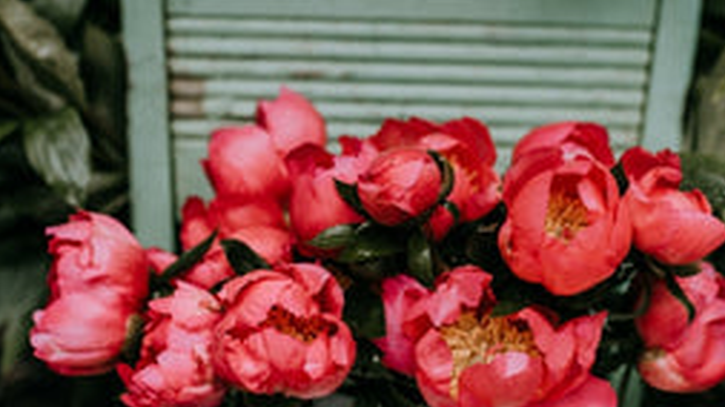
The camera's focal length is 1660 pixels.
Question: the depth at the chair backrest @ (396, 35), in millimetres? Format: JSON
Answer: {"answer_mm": 1189}

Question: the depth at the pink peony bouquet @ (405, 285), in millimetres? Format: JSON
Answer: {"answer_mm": 937}

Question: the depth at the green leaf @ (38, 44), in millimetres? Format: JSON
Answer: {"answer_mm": 1241}

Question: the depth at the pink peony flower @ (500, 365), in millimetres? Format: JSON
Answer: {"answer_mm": 900}

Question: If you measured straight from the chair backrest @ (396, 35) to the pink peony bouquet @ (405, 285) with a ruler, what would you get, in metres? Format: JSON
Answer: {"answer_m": 0.304}

